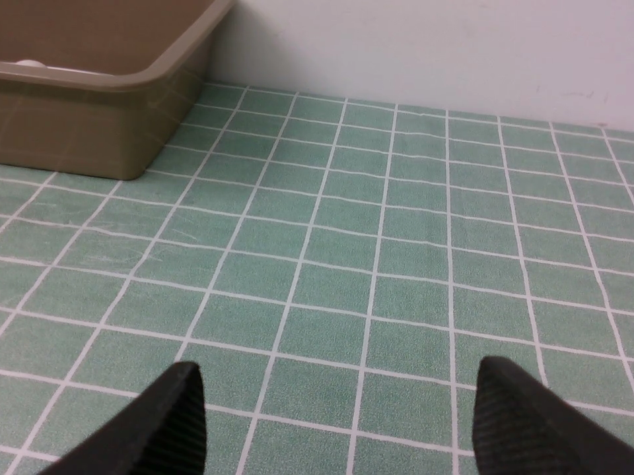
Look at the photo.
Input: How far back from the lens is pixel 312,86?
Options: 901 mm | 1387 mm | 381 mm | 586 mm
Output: 586 mm
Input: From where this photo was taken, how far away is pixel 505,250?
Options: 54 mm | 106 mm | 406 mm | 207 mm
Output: 406 mm
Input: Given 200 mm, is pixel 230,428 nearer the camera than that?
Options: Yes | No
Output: No
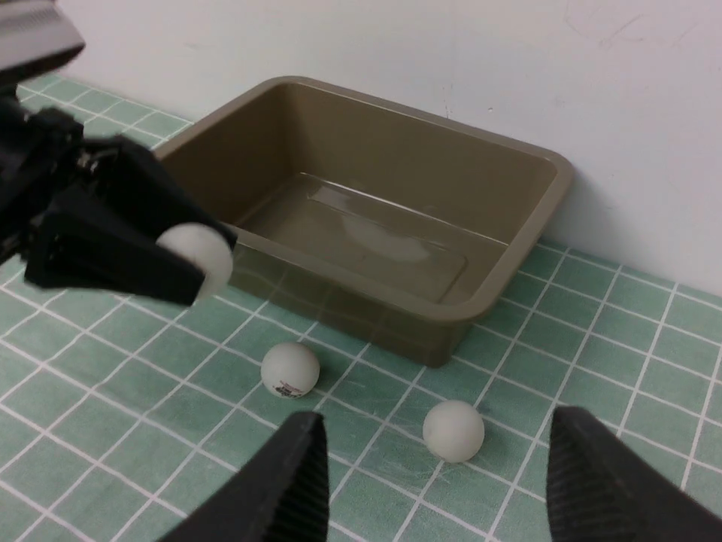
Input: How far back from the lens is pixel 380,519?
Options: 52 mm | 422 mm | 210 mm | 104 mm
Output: 422 mm
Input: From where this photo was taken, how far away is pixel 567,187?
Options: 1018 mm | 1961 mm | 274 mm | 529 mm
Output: 529 mm
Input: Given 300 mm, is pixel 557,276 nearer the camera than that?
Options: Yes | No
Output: No
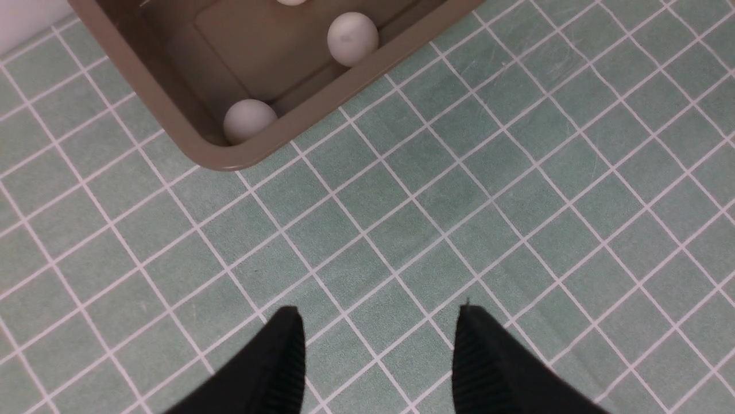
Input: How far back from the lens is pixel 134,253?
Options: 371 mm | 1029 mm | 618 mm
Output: 371 mm
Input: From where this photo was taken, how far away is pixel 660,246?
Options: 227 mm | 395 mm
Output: 395 mm
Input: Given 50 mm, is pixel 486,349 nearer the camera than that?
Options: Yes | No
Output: No
